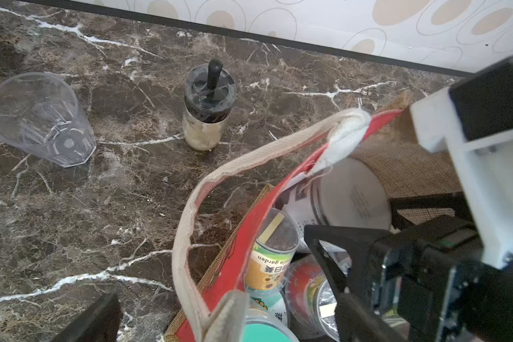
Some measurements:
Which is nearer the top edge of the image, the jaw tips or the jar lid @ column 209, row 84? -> the jar lid @ column 209, row 84
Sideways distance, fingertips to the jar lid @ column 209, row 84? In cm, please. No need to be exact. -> left by 2 centimetres
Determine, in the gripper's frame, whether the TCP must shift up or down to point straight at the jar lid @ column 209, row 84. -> up
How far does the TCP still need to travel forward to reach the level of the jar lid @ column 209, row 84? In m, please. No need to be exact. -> 0.21 metres
